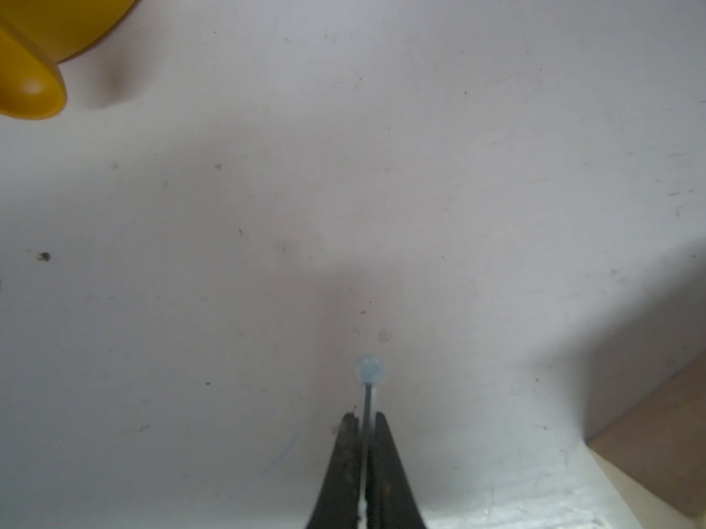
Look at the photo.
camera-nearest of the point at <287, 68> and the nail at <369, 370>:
The nail at <369, 370>
